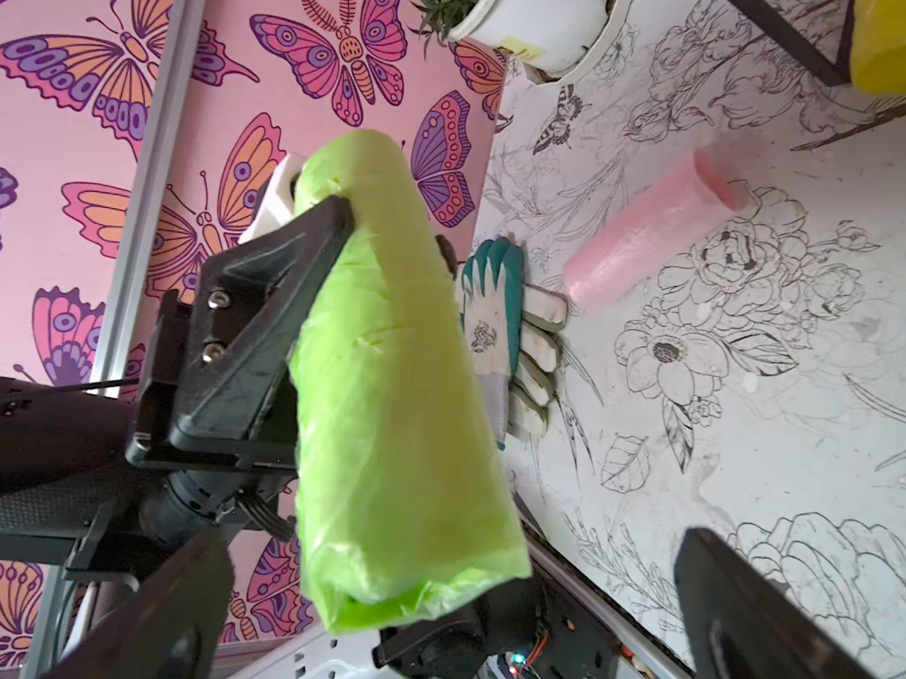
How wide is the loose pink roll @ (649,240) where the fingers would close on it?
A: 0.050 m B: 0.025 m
A
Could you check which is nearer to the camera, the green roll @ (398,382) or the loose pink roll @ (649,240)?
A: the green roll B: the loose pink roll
A
